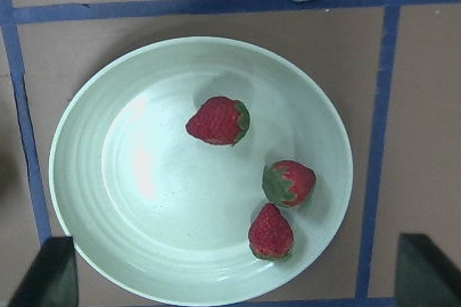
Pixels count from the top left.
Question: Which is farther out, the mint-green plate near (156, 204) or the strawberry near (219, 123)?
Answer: The mint-green plate

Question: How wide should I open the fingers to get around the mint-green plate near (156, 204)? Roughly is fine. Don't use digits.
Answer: Eight inches

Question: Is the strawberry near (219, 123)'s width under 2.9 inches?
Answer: Yes

